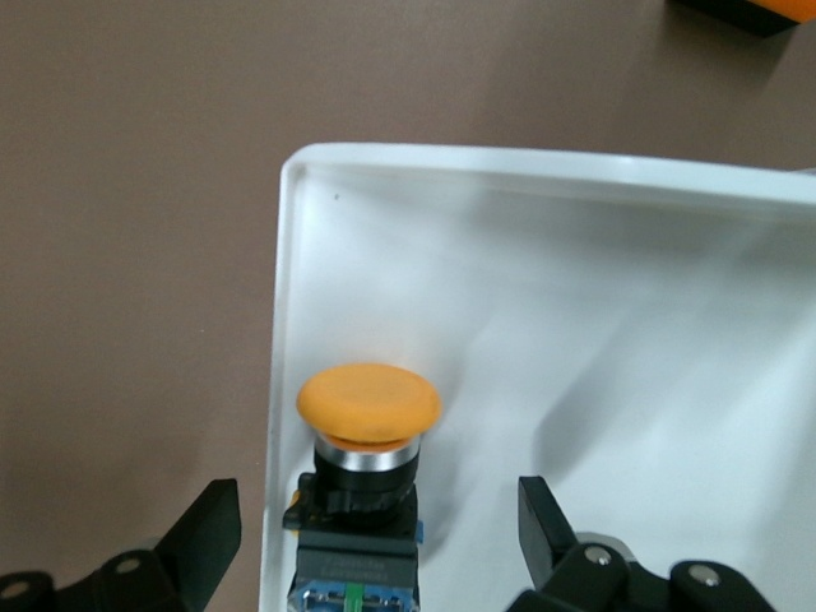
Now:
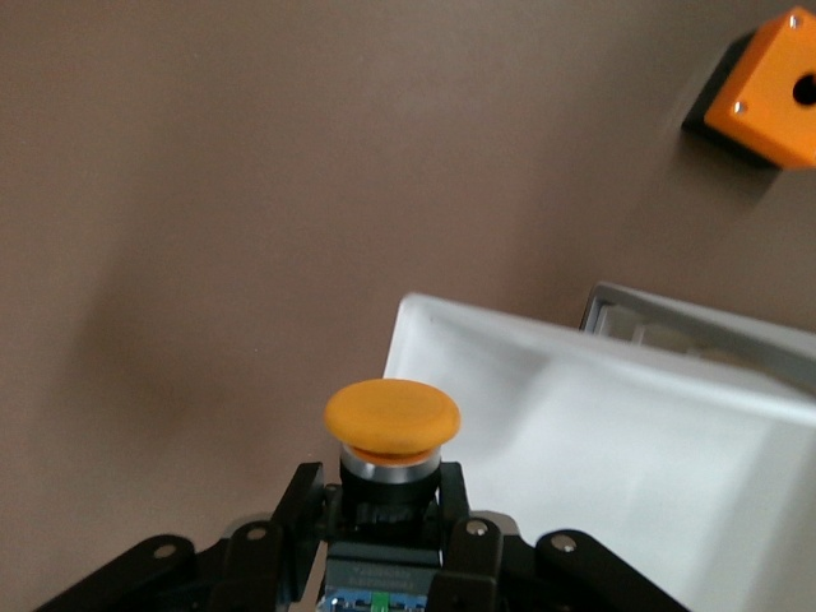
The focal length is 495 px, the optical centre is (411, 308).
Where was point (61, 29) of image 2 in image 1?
out of view
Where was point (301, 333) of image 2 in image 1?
[250, 304]
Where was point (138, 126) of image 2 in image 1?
[23, 80]
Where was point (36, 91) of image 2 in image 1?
out of view
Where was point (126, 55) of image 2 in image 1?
out of view
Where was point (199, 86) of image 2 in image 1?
[88, 21]
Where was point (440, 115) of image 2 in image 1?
[376, 22]
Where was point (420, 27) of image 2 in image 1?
out of view
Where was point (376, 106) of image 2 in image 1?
[300, 21]
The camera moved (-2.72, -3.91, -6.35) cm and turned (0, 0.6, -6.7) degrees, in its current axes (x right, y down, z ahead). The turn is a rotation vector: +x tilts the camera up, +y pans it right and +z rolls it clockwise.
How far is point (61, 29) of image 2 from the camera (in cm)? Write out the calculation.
Same point in image 1: out of view, so can't triangulate
Estimated depth ≈ 38.0 cm
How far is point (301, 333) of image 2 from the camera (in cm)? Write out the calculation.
Same point in image 1: (250, 304)
Lens distortion: small
Without the rotation = (250, 304) rotated by (0, -0.6, 6.7) degrees = (246, 285)
Disparity in x = 246 − 301 = -55 px
Pixels from centre = 246 − 411 = -165 px
Depth = (focal length × move right − pixels from centre × move ahead) ÷ disparity = (495 × (-2.72) − (-165) × (-6.35)) ÷ (-55) = (-1346.4 − 1047.75) ÷ (-55) = -2394.15 ÷ (-55) = 43.5 cm
